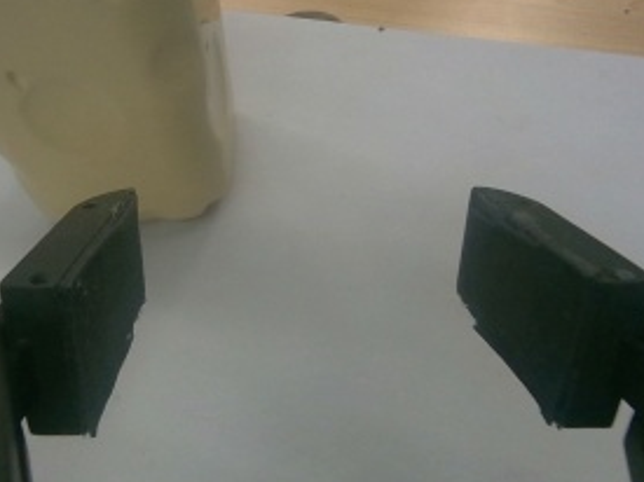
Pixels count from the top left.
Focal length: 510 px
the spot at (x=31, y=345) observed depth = 6.7 centimeters
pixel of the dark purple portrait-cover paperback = can't see any dark purple portrait-cover paperback
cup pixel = (x=83, y=76)
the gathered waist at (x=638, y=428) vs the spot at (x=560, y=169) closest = not in view
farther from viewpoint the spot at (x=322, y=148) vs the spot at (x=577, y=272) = the spot at (x=322, y=148)
